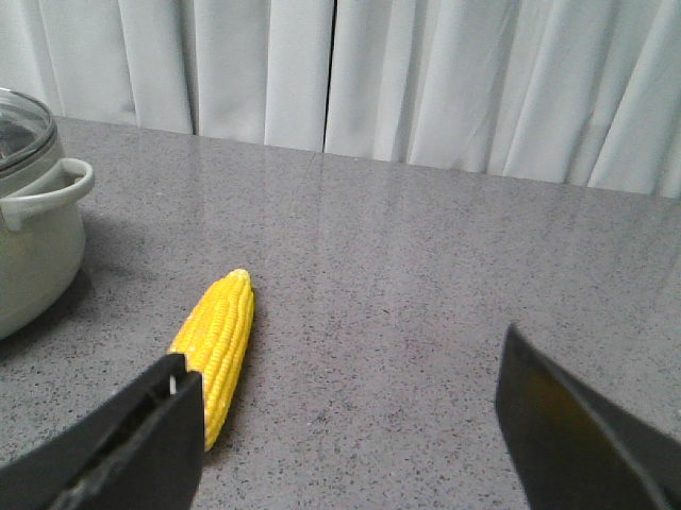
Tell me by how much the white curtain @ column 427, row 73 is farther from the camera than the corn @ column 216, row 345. Approximately 0.361 m
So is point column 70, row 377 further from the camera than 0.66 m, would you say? No
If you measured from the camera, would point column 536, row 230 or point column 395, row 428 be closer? Point column 395, row 428
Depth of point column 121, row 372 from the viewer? Approximately 0.384 m
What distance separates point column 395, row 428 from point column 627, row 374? Approximately 0.209 m
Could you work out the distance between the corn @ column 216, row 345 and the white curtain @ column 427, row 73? Approximately 0.511 m
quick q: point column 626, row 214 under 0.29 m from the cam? No
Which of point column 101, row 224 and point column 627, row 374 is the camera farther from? Point column 101, row 224
